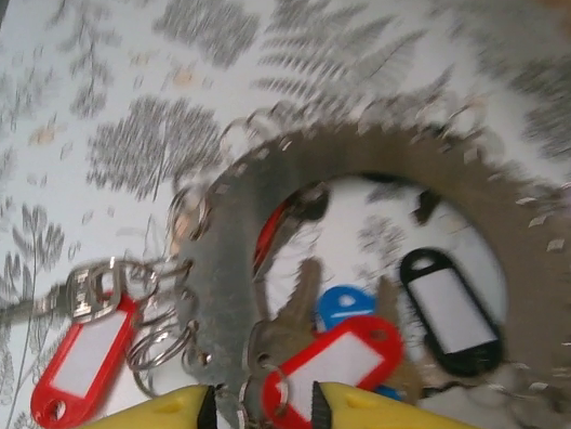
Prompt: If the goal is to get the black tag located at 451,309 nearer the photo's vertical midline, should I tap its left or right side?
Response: Right.

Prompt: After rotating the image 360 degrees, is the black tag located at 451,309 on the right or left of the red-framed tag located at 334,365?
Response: Right.

